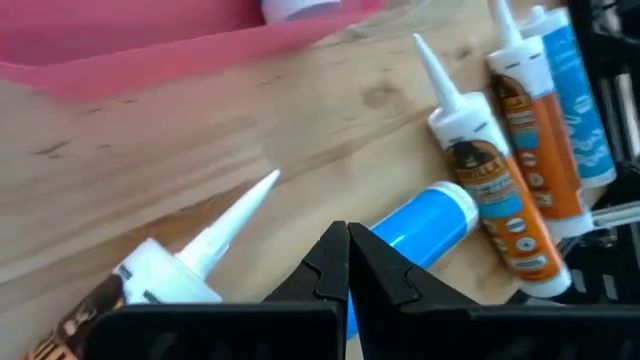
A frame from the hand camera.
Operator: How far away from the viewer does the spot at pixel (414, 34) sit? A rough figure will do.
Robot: 29 centimetres
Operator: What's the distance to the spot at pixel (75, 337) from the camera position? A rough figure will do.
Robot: 14 centimetres
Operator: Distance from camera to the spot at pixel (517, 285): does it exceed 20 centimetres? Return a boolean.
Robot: true
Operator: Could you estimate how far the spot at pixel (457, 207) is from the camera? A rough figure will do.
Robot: 26 centimetres
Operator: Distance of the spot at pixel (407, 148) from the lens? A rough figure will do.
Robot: 28 centimetres
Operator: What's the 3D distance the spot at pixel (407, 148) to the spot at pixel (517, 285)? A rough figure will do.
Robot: 22 centimetres
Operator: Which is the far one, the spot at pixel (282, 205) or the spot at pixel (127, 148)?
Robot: the spot at pixel (282, 205)
